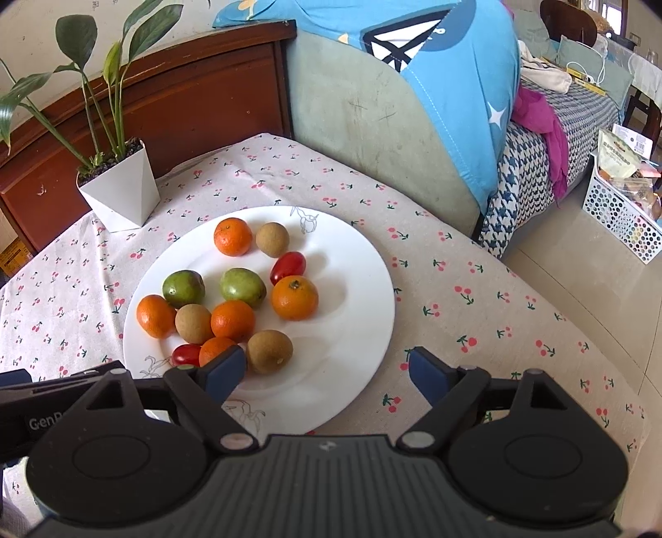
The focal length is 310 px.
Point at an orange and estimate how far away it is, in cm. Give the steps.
Position in the image: (295, 299)
Opposite edges: (271, 298), (318, 298)
Size in pixels = 318 - 271 = 47 px
Real size ≈ 3.1 cm
Depth = focal length * real size / size in pixels = 310 * 3.1 / 47 = 20.4 cm
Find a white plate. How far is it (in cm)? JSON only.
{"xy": [341, 346], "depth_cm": 19.1}
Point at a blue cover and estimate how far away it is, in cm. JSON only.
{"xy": [456, 53], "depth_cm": 19.6}
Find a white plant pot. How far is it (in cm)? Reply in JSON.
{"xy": [123, 197], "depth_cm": 27.4}
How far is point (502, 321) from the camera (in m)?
0.20
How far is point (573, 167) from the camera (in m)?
0.56
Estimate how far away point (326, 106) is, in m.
0.37
